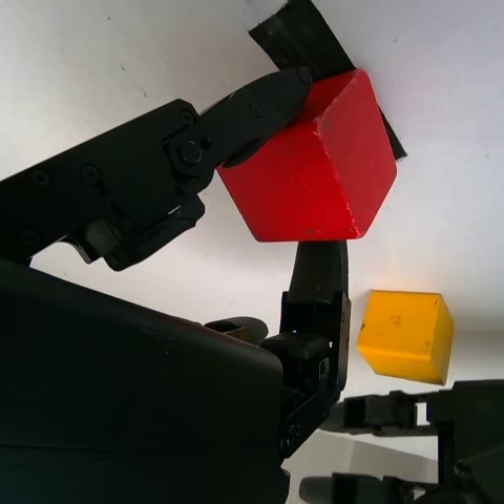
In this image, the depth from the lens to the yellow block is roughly 26cm.
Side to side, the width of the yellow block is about 6cm.
